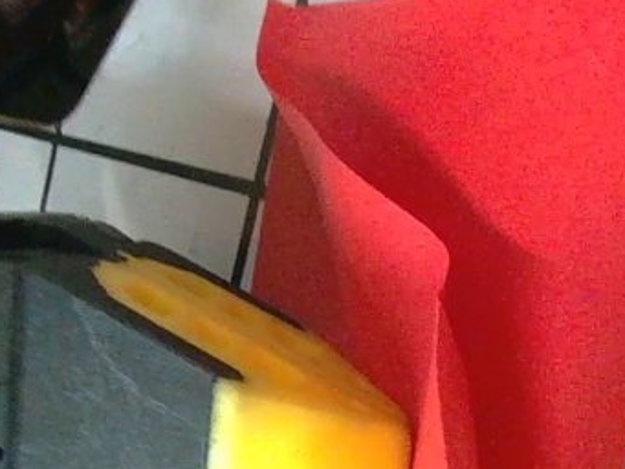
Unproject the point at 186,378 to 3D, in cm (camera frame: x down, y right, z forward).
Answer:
(2.1, -1.8, 10.6)

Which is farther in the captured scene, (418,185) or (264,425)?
(418,185)

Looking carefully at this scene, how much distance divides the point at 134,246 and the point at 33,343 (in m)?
0.04

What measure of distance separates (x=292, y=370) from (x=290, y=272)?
48 millimetres

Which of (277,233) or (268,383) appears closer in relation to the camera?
(268,383)

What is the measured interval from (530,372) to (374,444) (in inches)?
1.17

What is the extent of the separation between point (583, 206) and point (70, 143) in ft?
0.57

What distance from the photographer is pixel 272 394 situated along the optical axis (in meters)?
0.11

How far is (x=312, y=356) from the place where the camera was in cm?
13.5

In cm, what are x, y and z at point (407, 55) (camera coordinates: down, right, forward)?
(-3.6, 2.0, 15.1)

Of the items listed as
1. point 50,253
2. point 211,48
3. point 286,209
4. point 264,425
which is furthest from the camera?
point 211,48

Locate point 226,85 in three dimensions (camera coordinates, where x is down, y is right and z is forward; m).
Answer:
(-0.037, -0.021, 0.191)

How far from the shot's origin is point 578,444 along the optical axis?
0.370ft

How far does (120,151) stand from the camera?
22.1 centimetres

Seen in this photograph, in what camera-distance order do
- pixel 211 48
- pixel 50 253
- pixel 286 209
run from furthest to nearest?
pixel 211 48 → pixel 286 209 → pixel 50 253

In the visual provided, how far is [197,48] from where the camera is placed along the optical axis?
0.660 feet

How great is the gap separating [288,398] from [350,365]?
0.03 metres

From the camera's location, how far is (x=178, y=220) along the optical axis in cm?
19.7

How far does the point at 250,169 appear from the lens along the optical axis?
7.09 inches

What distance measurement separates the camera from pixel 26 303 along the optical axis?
11.1 cm

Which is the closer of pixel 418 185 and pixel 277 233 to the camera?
pixel 418 185

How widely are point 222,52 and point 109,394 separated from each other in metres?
0.11

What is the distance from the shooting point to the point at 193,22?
204mm
